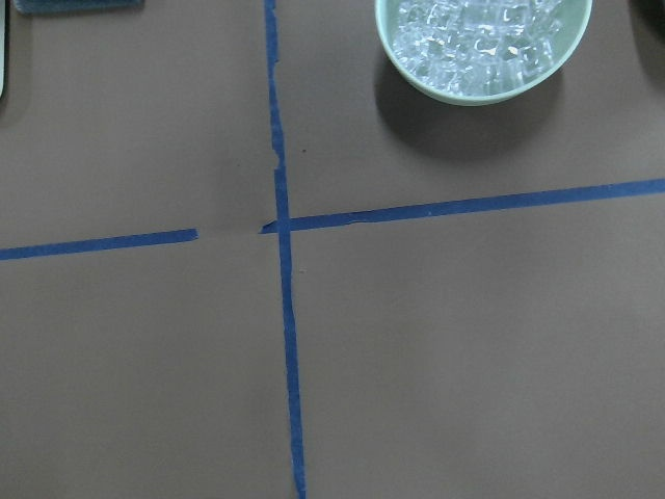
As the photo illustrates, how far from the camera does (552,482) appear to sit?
1.106 ft

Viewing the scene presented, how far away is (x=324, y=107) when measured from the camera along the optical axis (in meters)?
0.379

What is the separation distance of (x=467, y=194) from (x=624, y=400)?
18.0 centimetres

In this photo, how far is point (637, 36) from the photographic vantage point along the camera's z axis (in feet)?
1.136

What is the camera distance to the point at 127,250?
0.398 metres

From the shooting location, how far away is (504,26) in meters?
0.329

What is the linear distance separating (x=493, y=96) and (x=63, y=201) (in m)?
0.352

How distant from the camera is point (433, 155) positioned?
363 mm

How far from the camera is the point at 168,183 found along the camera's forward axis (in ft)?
1.299

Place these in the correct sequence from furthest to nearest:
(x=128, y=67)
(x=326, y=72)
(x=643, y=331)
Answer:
(x=128, y=67) > (x=326, y=72) > (x=643, y=331)

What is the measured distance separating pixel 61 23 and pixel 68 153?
0.386 ft

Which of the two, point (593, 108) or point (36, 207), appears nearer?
point (593, 108)

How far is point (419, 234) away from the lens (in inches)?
14.24

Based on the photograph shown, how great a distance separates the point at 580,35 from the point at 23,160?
0.445m

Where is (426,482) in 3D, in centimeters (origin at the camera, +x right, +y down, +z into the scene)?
(6.8, 17.1, 35.0)

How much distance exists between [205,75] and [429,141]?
19.2 centimetres

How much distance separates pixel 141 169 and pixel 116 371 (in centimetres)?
16.7

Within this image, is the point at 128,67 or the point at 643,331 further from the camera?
the point at 128,67

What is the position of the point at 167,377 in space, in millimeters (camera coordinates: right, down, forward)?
(-133, 104, 386)

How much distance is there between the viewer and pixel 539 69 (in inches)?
12.43

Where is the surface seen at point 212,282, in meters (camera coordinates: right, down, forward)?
(-0.097, 0.027, 0.385)

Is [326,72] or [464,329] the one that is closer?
[464,329]

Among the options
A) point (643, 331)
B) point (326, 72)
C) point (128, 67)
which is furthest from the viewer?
point (128, 67)
